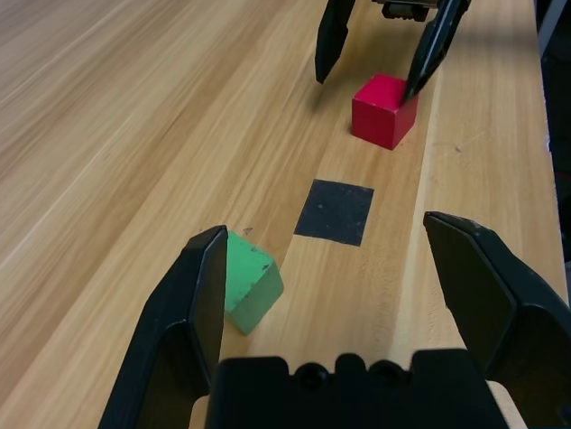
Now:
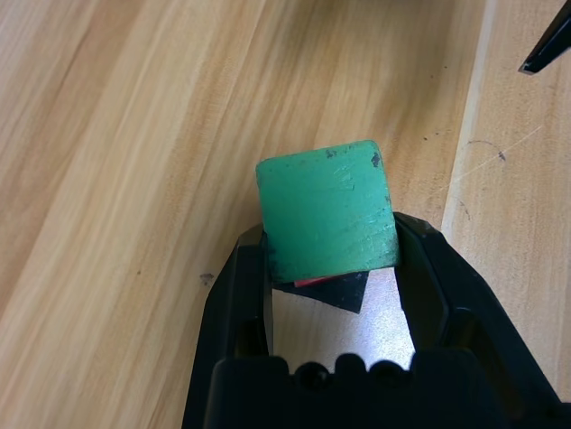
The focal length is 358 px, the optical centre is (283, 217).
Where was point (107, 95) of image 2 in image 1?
[191, 138]
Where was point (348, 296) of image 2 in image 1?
[351, 236]
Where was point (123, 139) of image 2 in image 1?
[198, 159]
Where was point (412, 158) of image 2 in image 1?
[393, 155]
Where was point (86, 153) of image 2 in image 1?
[174, 168]
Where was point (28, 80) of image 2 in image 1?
[145, 135]
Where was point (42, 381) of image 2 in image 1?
[124, 299]
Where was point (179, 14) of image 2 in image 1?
[239, 98]
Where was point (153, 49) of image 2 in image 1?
[222, 114]
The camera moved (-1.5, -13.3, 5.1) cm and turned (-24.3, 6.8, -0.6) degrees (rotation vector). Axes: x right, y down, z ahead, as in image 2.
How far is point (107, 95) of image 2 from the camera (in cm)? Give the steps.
Match in image 1: (191, 138)
Lens distortion: small
With the camera's turn undone = (191, 138) rotated by (24.3, -6.8, 0.6) degrees = (119, -61)
Shift in y = -61 - 95 = -156 px
Pixels from centre = -61 - 217 = -278 px
Depth = (focal length * move down - pixels from centre * move ahead) / shift = (358 * (-13.3) - (-278) * 5.1) / (-156) = (-4761.4 - (-1417.8)) / (-156) = -3343.6 / (-156) = 21.4 cm
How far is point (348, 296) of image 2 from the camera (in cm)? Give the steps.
Match in image 1: (351, 236)
Lens distortion: small
With the camera's turn undone = (351, 236) rotated by (24.3, -6.8, 0.6) degrees = (311, 79)
Shift in y = 79 - 296 = -217 px
Pixels from centre = 79 - 217 = -138 px
Depth = (focal length * move down - pixels from centre * move ahead) / shift = (358 * (-13.3) - (-138) * 5.1) / (-217) = (-4761.4 - (-703.8)) / (-217) = -4057.6 / (-217) = 18.7 cm
